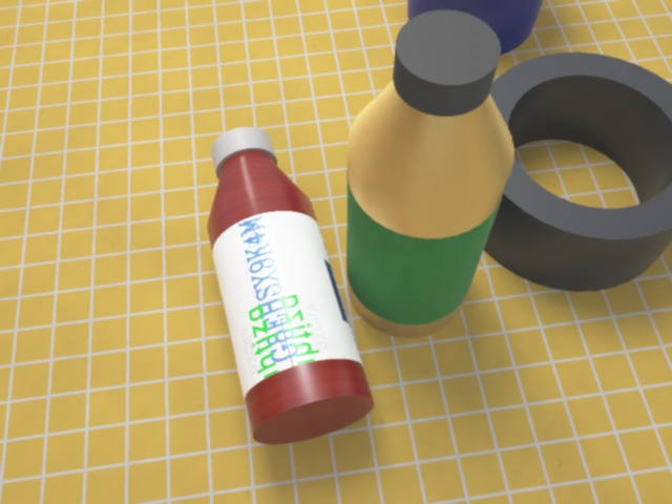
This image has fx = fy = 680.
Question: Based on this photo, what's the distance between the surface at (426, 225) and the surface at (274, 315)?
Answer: Approx. 7 centimetres.

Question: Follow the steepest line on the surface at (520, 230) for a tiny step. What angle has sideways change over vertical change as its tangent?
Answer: Approx. 0°.

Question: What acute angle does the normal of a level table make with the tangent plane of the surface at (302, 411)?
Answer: Approx. 0°.

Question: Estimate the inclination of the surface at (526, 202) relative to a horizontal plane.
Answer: Approx. 0°.

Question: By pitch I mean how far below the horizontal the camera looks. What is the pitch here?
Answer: Approx. 60°.

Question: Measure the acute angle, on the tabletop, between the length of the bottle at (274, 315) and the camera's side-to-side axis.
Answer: Approx. 74°.

